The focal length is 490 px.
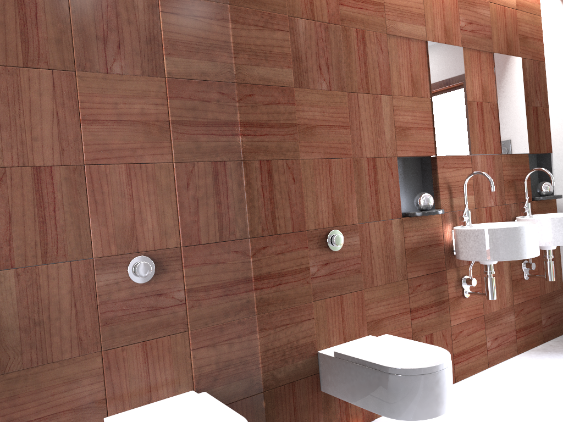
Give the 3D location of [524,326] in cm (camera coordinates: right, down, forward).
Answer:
(53, 25, 106)

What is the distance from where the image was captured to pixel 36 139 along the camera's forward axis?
1571 millimetres

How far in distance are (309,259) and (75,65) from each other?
1029 mm

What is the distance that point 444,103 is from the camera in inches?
46.3

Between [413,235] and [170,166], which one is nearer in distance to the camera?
[413,235]

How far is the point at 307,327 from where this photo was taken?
67.5 inches

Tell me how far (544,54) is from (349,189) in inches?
25.4

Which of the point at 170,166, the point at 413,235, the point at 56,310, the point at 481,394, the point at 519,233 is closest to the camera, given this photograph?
the point at 519,233

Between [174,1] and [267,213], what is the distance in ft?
2.87

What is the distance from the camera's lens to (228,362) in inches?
75.5

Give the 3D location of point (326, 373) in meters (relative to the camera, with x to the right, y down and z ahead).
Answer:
(0.15, 0.55, 1.64)

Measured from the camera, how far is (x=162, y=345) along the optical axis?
1776mm

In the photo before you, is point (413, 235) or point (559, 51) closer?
point (559, 51)

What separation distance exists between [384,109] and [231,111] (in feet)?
2.64

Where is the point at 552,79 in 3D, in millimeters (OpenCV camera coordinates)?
(537, -260, 967)

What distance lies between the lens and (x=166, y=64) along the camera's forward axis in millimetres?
1819

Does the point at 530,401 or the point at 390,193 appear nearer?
the point at 530,401

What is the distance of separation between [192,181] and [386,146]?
0.82 metres

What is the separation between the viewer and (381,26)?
1.32m

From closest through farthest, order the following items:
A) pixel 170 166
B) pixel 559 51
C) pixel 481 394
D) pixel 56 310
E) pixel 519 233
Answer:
pixel 559 51 → pixel 519 233 → pixel 481 394 → pixel 56 310 → pixel 170 166

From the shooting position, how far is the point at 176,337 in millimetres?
1806

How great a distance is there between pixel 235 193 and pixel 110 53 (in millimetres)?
681

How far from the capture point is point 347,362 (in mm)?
1551
